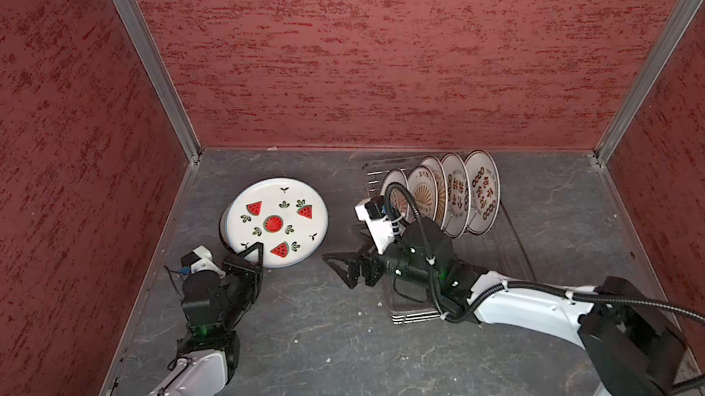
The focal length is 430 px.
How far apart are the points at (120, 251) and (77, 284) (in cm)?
14.5
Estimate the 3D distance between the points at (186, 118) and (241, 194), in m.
0.43
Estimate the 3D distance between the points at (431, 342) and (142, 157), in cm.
79.3
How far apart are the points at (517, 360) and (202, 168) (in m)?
0.95
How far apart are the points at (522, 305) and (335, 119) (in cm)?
79.1
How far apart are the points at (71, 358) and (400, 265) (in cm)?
62.5
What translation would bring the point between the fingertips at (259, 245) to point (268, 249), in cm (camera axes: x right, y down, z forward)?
2.0, 0.6, -0.6
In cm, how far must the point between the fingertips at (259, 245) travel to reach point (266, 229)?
3.7
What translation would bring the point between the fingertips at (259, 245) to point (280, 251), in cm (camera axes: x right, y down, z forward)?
4.4, 1.1, -0.4
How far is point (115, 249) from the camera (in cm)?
91.5
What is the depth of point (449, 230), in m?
1.02
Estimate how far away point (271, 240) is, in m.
0.88
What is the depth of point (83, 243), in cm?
81.4
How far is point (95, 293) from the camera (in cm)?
84.7
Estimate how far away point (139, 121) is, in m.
1.01
